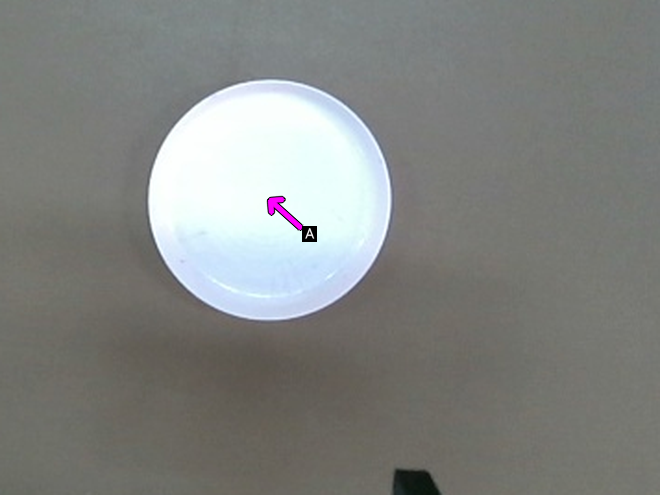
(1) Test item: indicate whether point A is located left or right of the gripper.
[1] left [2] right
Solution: [2]
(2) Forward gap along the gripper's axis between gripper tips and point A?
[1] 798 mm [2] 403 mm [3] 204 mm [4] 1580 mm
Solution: [2]
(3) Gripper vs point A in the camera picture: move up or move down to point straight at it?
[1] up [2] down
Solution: [1]
